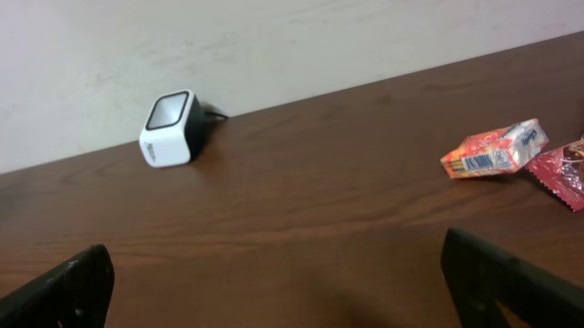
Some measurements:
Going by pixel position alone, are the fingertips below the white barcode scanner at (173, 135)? Yes.
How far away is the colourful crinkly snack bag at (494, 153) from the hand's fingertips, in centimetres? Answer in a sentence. From the end effector fingertips to the colourful crinkly snack bag at (494, 153) it is 27.7 cm.
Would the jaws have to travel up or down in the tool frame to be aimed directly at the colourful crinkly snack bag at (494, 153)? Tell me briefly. You'd move down.
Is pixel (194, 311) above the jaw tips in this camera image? No.
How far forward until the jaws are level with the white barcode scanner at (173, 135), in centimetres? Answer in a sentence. The along-axis distance from the fingertips to the white barcode scanner at (173, 135) works out to 38.8 cm.
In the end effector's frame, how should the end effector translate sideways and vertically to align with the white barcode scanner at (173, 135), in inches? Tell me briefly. Move the gripper 5.9 in left and 4.7 in down.
